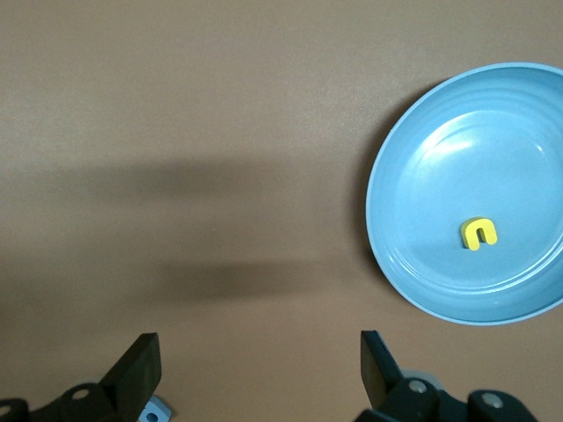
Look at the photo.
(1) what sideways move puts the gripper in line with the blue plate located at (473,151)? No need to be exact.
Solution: 6 in to the right
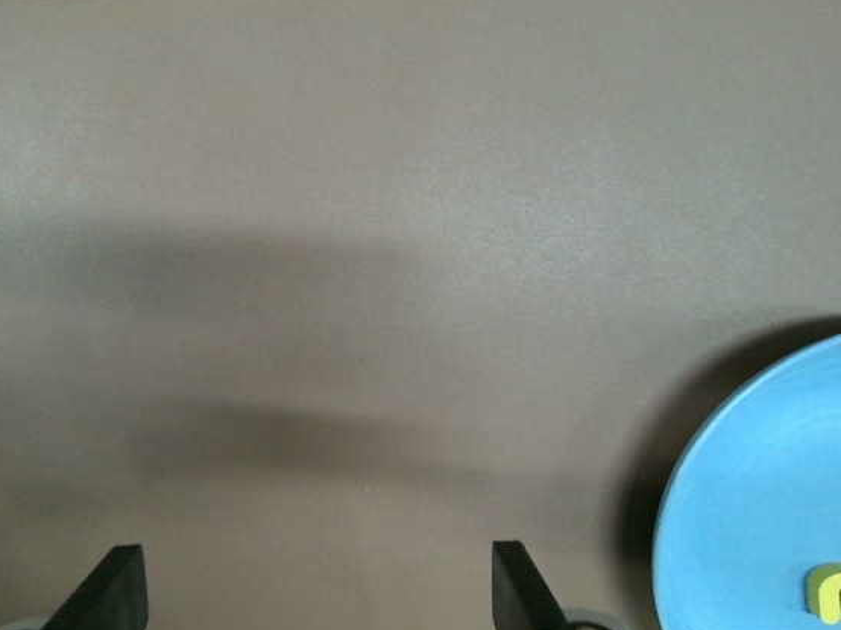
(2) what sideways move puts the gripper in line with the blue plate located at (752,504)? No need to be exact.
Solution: 7 in to the right
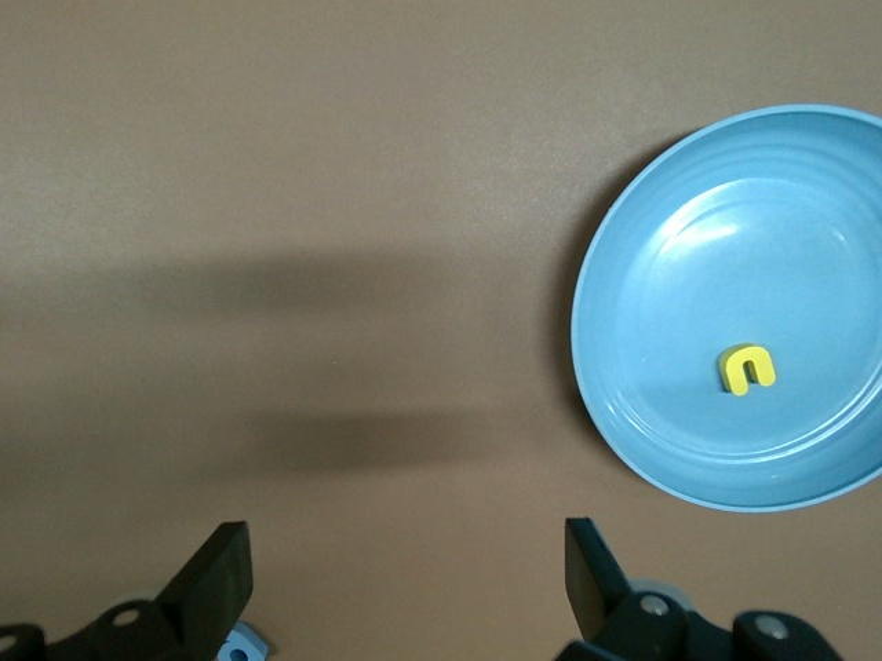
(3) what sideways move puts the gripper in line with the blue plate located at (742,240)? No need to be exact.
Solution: 6 in to the right
